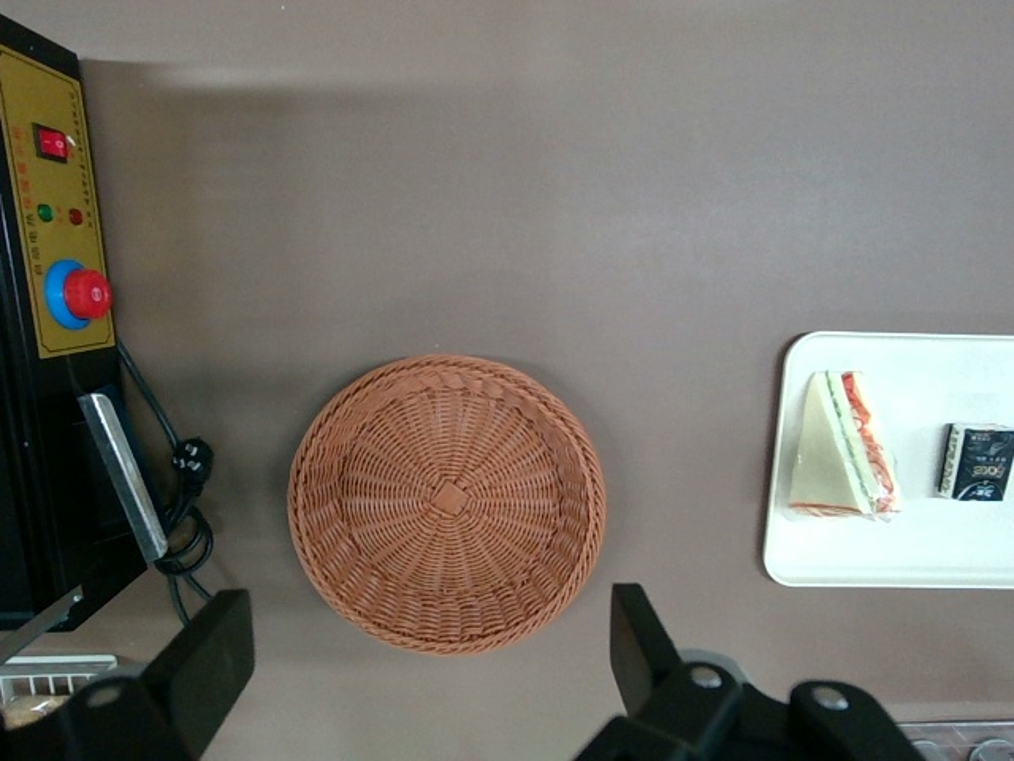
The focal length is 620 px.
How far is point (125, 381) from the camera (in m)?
0.592
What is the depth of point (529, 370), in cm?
59.9
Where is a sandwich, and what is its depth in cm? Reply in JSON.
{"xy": [843, 471], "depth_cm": 53.7}
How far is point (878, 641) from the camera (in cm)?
66.1
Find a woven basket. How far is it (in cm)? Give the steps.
Location: (449, 492)
Opposite edges: (289, 504), (604, 504)
Size in pixels = 604 - 289 = 315 px
Physical size ~ 29.0 cm
Depth = focal length * physical size / size in pixels = 620 * 29.0 / 315 = 57.1 cm
